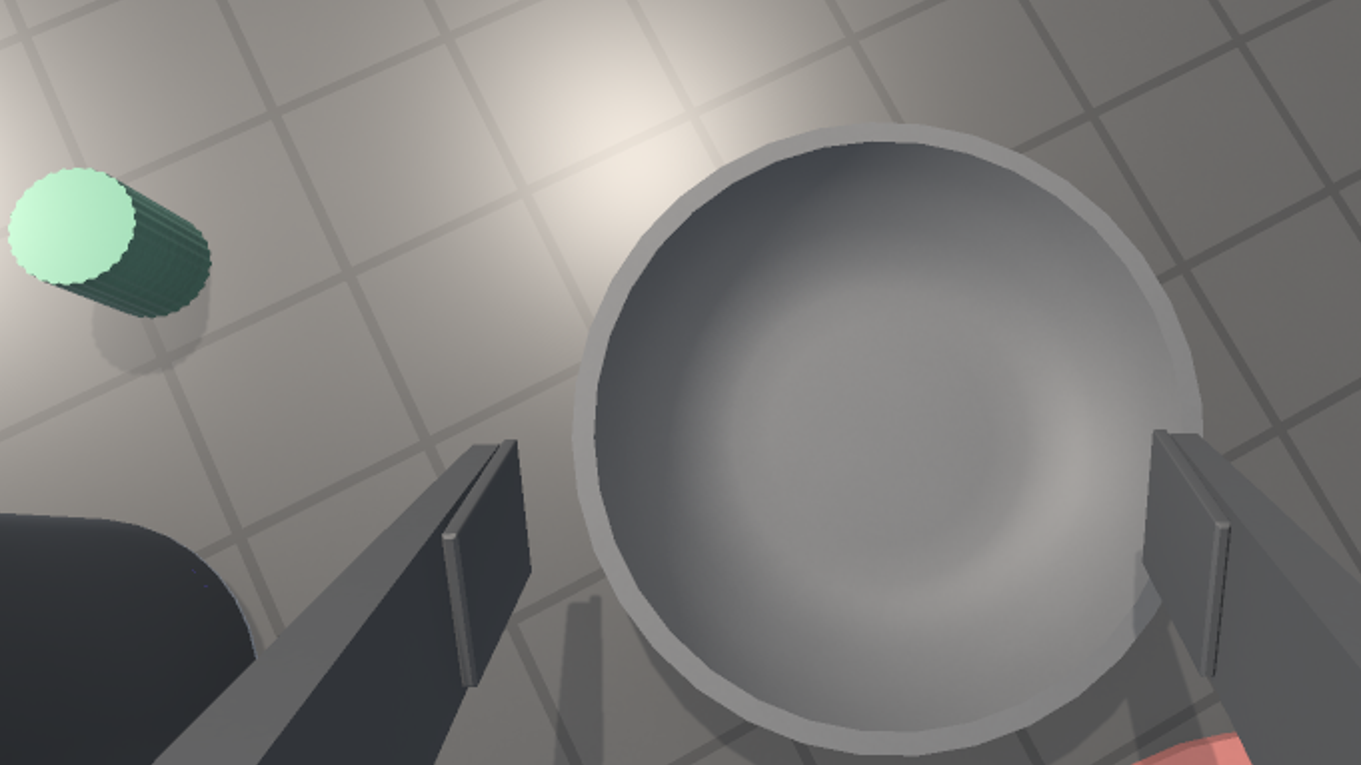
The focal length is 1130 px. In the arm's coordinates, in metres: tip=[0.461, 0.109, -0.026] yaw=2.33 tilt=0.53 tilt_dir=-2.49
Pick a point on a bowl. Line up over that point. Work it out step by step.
Bowl: pixel (882, 438)
Going straight down, the gripper lands at: (820, 512)
Offset right in the picture ≈ 0.009 m
Offset up in the picture ≈ 0.011 m
Picture right, in the arm's axes = (cos(yaw), sin(yaw)) = (cos(2.33), sin(2.33)) = (-0.688, 0.725)
Picture up, in the arm's axes = (-sin(yaw), cos(yaw)) = (-0.725, -0.688)
Move = offset right × picture right + offset up × picture up = 0.009 × (-0.688, 0.725) + 0.011 × (-0.725, -0.688) = (-0.014, -0.001) m
Target = tip + move = (0.461, 0.109) + (-0.014, -0.001) = (0.447, 0.108) m
Distance to move = √((-0.014)² + (-0.001)²) = 0.014 m
Lined up before moving (within 0.02 m)? 0.014 < 0.02, so yes
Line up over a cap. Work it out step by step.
Cap: pixel (108, 244)
Going straight down, the gripper lands at: (820, 512)
Offset right in the picture ≈ -0.099 m
Offset up in the picture ≈ 0.036 m
Picture right, in the arm's axes = (cos(yaw), sin(yaw)) = (cos(2.33), sin(2.33)) = (-0.688, 0.725)
Picture up, in the arm's axes = (-sin(yaw), cos(yaw)) = (-0.725, -0.688)
Move = offset right × picture right + offset up × picture up = -0.099 × (-0.688, 0.725) + 0.036 × (-0.725, -0.688) = (0.042, -0.097) m
Target = tip + move = (0.461, 0.109) + (0.042, -0.097) = (0.503, 0.012) m
Distance to move = √(0.042² + (-0.097)²) = 0.106 m
Lined up before moving (within 0.02 m)? 0.106 ≥ 0.02, so no
